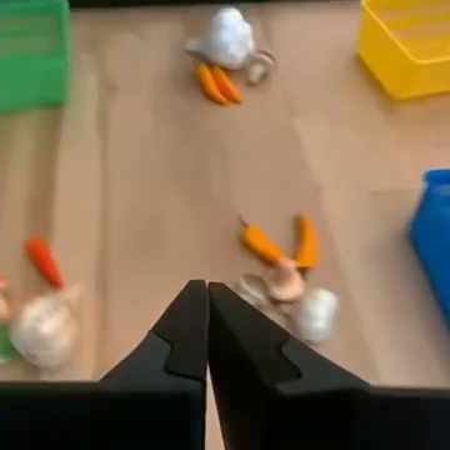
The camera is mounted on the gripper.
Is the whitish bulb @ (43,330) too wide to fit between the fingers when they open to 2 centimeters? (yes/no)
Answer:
Yes
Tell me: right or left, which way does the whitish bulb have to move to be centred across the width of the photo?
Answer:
Right
